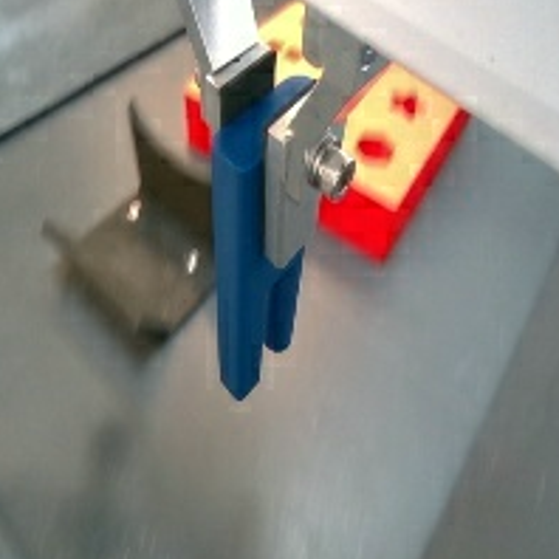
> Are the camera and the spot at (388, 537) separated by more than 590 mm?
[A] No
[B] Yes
[A]
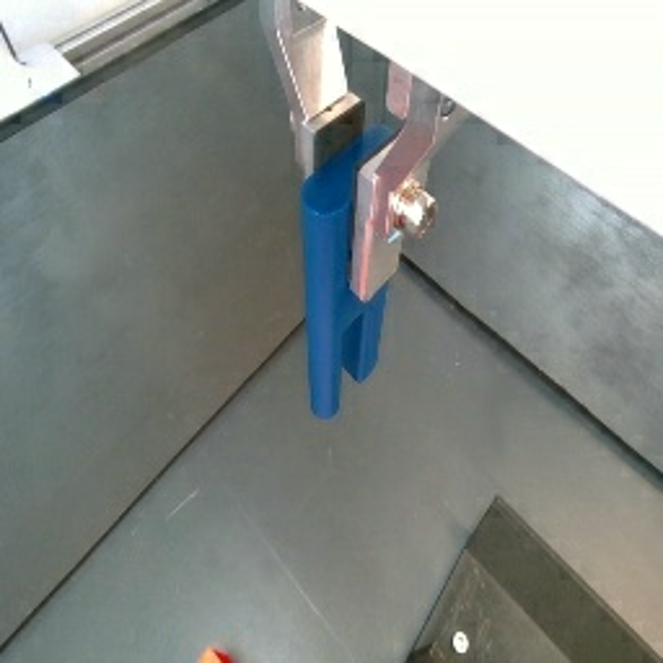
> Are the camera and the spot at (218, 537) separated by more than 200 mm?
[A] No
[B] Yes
[B]
